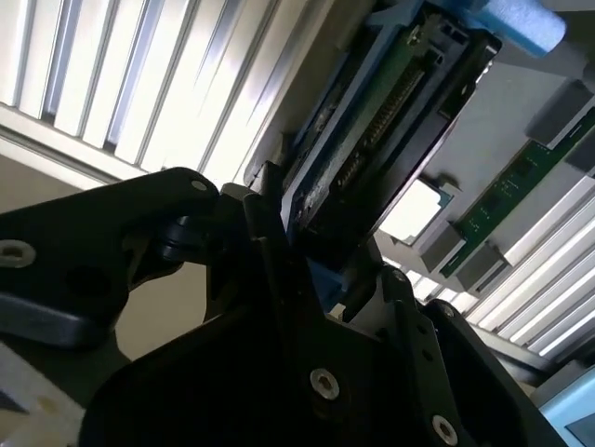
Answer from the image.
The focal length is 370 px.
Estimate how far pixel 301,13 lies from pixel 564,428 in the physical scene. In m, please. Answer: 0.421 meters
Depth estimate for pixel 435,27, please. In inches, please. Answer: 3.1 inches
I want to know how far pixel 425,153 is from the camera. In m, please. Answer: 0.091 meters
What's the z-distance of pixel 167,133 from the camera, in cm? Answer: 24.8 centimeters
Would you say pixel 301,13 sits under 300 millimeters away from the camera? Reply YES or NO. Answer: YES
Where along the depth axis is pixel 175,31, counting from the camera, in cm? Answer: 21.4 centimeters
